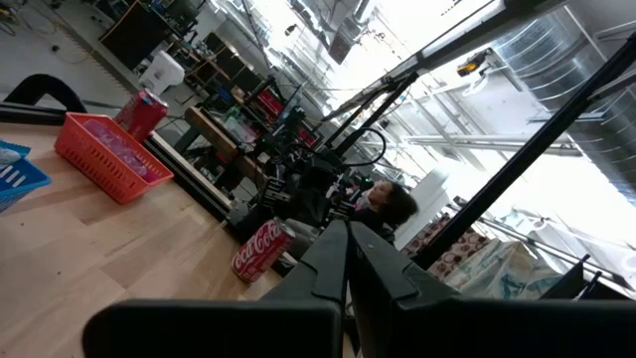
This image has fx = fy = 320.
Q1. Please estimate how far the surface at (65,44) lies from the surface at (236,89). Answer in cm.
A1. around 216.4 centimetres

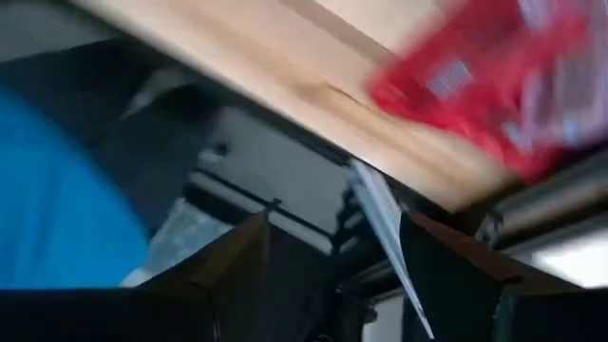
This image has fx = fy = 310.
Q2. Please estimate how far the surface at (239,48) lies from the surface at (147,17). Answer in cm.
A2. around 7.8 centimetres

